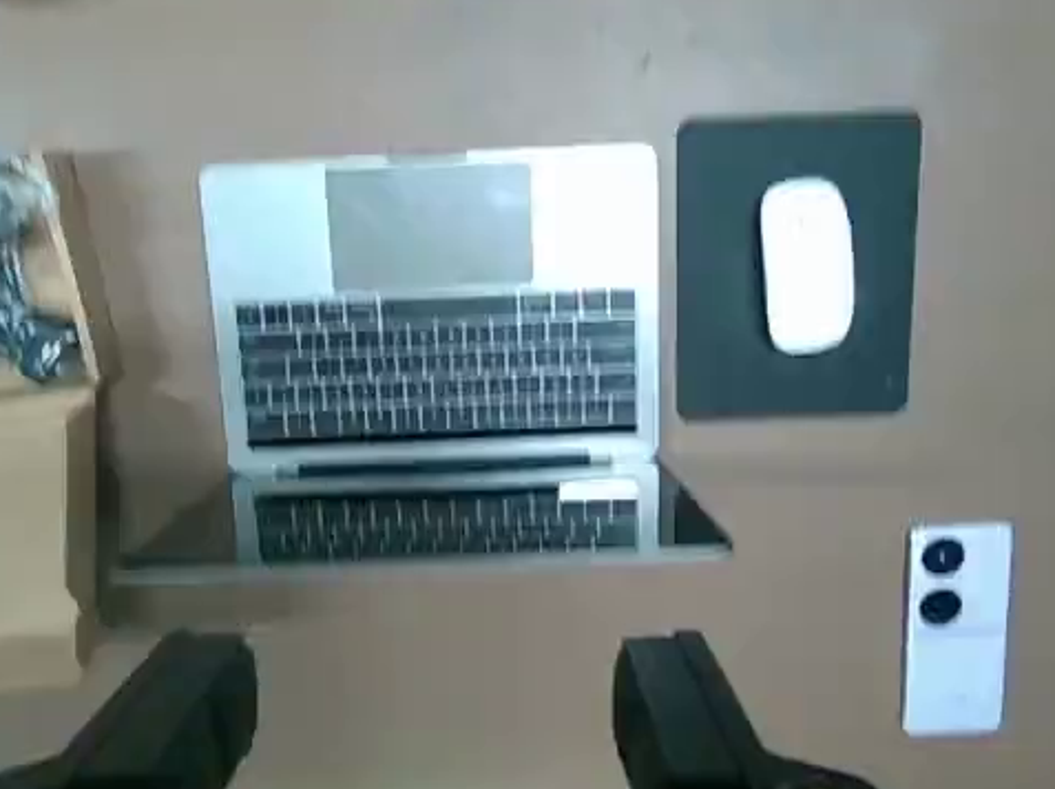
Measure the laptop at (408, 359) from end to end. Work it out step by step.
True span ~ 30.8 cm
Edge pixels: (219, 369), (658, 347)
Apparent span = sqrt((658 - 219)**2 + (369 - 347)**2) = 440 px
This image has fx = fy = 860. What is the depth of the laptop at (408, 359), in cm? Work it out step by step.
Distance = focal length * true span / apparent span = 860 * 30.8 / 440 = 60.2 cm
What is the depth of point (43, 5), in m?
0.556
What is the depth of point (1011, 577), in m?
0.631
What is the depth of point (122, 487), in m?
0.622
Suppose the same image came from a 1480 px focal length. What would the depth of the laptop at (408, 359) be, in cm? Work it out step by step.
Distance = focal length * true span / apparent span = 1480 * 30.8 / 440 = 103.6 cm
